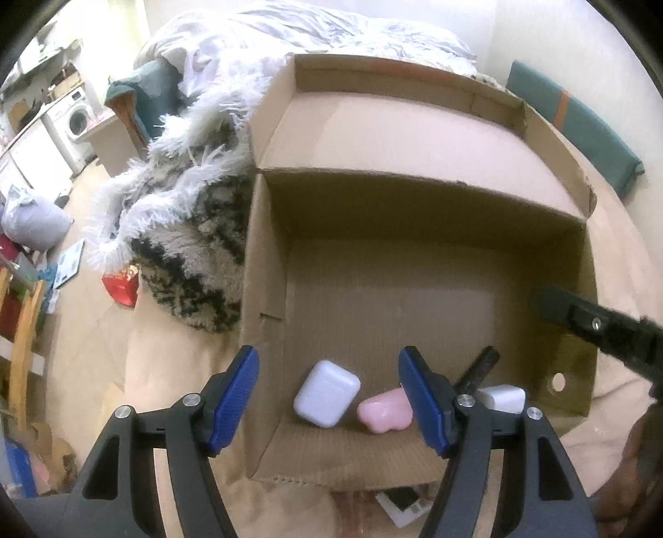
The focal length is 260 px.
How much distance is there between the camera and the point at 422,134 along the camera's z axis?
6.62 inches

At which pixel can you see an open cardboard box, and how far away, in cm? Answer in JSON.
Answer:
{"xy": [414, 215], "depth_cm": 18.1}

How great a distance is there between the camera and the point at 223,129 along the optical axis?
19.3 centimetres

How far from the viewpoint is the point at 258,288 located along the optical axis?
0.142 meters

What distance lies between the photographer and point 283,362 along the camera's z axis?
212 millimetres

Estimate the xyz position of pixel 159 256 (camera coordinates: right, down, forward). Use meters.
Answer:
(-0.146, -0.022, 0.185)

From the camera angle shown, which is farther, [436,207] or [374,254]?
[374,254]

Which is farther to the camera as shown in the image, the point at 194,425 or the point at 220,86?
the point at 220,86

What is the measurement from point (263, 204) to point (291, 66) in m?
0.175

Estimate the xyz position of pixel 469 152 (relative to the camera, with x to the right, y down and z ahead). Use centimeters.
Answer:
(11.0, -10.1, 16.0)

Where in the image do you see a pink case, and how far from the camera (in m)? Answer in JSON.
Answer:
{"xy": [383, 411], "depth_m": 0.182}

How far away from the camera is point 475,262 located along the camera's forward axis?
0.232 m

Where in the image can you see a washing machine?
(78,118)

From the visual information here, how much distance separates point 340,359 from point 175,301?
174 millimetres

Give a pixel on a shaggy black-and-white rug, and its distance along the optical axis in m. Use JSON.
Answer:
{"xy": [194, 231], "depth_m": 0.198}

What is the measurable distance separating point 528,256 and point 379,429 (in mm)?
246

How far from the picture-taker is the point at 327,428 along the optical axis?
190 millimetres

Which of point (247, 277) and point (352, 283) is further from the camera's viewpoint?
point (352, 283)

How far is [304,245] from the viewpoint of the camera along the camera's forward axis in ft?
0.767

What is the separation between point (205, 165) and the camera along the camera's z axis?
189mm

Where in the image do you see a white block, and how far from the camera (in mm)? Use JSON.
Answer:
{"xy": [503, 398], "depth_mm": 169}

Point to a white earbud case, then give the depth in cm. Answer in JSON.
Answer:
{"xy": [327, 392], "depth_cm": 19.0}

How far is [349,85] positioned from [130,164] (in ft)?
0.953
